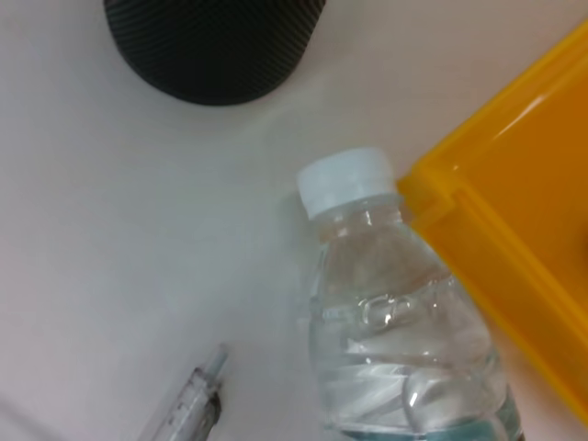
Question: The surface at <515, 16> is how far from the camera? No need to be exact.
Answer: 252 mm

Question: The surface at <230, 28> and the surface at <98, 64>: which one is nearer to the camera?
Answer: The surface at <230, 28>

Question: Say which is nearer to the lens: the surface at <122, 46> or the surface at <349, 149>.
Answer: The surface at <122, 46>

